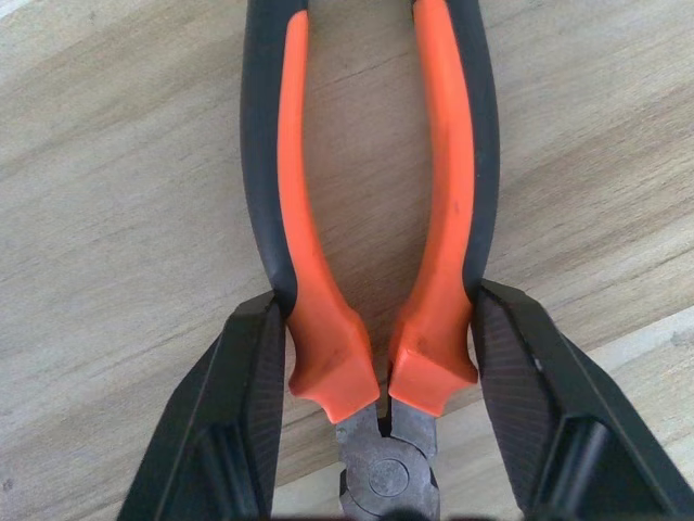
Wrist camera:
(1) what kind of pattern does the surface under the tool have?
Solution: light wood grain streaks
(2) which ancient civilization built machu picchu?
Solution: the inca built machu picchu in the 15th century.
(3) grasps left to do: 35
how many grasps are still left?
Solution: 35 grasps
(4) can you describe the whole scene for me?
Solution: a pair of pliers with orange and black handles is lying on a light wooden surface, with its metal head pointing toward the bottom of the photo. two dark gripper fingers come in from the bottom, one on each side of the tool.
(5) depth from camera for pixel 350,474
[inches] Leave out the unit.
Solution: 3.7
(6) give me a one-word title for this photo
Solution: pliers
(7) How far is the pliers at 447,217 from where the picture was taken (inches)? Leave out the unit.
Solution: 3.4
